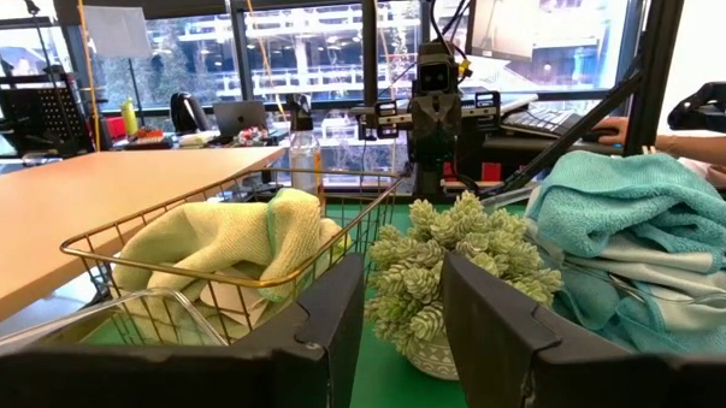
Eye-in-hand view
Operator: Camera distance of the surface at 323,10 in metres? Tell me briefly.
Robot: Estimated at 3.23 m.
Operator: Please tell me the depth of the surface at 182,210 as seen from the camera. Give it in metres. Tell me briefly.
Robot: It's about 0.32 m away.
Operator: I'm checking: the surface at 310,18 further than 1.5 m from the camera? Write 1 for yes and 0 for no.
Robot: 1
Operator: Find the distance between the surface at 565,219 and the camera. Give it in metres. Tell me briefly.
Robot: Approximately 0.31 m.
Operator: how far apart the surface at 182,210 and the surface at 37,47
Give it in metres. Tell me briefly.
Robot: Looks like 4.11 m.
